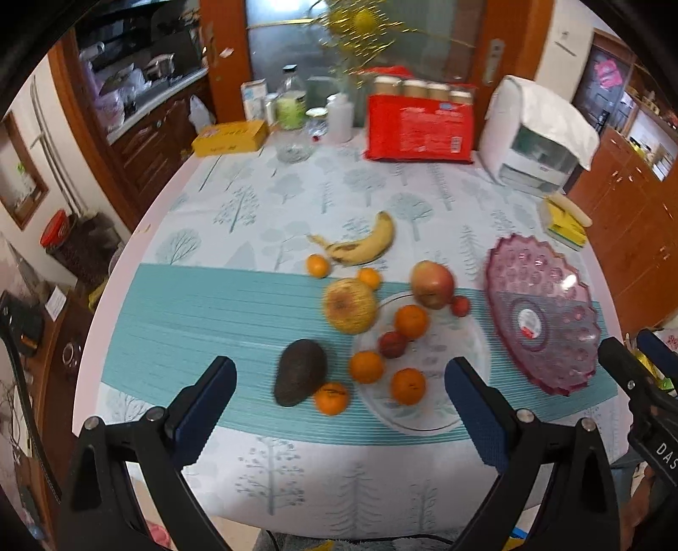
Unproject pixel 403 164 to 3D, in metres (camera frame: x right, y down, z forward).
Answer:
(0.155, -0.288, 0.552)

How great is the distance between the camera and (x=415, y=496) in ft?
0.76

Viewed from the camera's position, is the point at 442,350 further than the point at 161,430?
Yes

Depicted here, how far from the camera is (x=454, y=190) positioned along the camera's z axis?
515 millimetres

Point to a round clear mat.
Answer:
(462, 339)

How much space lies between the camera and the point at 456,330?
34.9 centimetres

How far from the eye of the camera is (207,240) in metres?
0.42

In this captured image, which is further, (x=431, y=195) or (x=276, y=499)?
(x=431, y=195)

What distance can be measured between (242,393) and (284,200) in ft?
1.13

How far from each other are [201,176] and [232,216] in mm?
192

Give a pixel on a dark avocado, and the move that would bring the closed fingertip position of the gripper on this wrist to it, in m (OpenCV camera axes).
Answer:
(299, 373), offset (-0.040, 0.057, 0.134)

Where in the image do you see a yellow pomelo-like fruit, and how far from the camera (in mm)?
(350, 305), 304 mm

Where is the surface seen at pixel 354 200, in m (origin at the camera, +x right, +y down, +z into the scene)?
(0.032, -0.163, 0.474)

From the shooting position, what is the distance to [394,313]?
0.36m

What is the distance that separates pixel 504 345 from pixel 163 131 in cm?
185.5

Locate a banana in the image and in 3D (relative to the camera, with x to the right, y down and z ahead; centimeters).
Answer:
(360, 248), at (3.4, -5.7, 37.9)

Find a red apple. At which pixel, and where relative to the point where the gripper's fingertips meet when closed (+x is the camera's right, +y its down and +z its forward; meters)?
(432, 282), offset (0.125, -0.041, 0.194)

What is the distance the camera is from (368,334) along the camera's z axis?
343 millimetres

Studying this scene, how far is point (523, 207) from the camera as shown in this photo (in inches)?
20.29

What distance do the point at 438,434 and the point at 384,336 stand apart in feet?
0.49

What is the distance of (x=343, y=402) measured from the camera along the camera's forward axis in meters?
0.27

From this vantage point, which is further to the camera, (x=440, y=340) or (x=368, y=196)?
(x=368, y=196)
